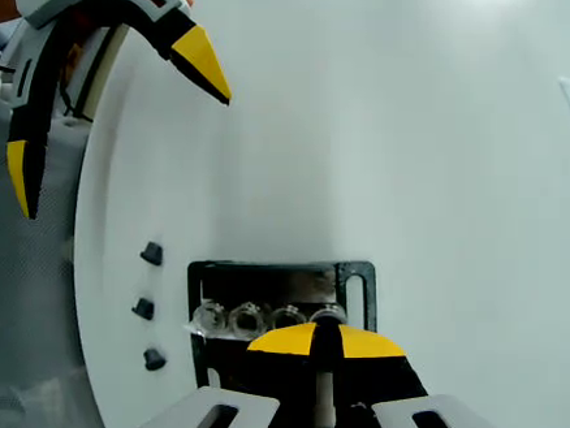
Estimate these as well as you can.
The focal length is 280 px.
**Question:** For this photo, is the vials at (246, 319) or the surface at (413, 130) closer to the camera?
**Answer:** vials at (246, 319)

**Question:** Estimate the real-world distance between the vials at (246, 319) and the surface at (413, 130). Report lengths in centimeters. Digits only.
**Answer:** 18.8

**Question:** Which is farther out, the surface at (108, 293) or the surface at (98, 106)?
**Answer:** surface at (98, 106)

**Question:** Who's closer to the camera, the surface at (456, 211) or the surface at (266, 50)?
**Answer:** surface at (456, 211)

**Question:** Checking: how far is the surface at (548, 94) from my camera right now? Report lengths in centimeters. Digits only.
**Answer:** 18.9

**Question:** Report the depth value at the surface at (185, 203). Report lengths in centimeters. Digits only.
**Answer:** 21.5

